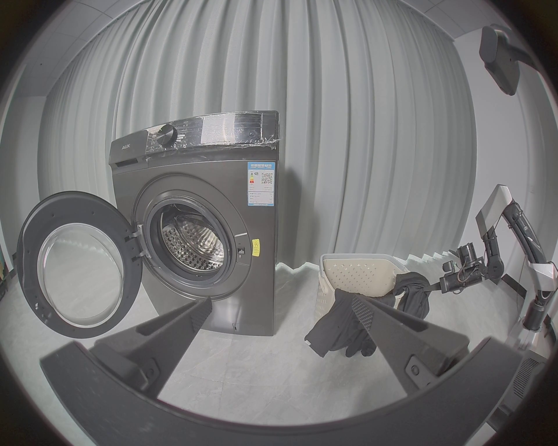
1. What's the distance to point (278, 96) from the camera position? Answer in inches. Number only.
28.4
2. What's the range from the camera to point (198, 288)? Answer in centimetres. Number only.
48.7
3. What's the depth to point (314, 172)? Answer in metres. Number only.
0.918
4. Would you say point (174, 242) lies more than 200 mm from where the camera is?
yes
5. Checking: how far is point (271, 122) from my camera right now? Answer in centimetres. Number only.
31.5
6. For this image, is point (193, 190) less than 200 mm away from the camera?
no
